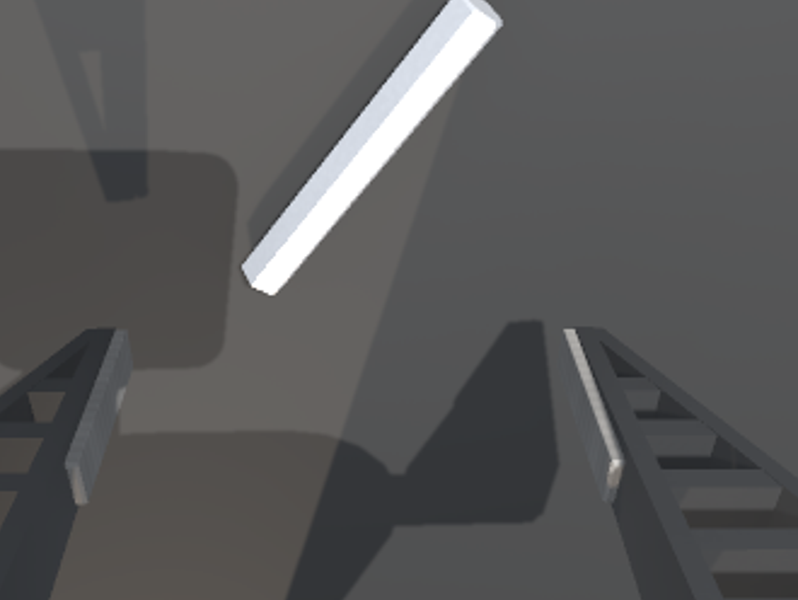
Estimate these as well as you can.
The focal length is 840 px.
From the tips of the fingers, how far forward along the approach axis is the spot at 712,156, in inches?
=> 0.5
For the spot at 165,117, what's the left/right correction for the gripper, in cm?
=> 2.3 to the left
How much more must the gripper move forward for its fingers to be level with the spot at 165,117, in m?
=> 0.007
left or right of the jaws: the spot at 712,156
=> right
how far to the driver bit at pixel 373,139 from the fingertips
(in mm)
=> 31
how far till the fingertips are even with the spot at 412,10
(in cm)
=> 0.7
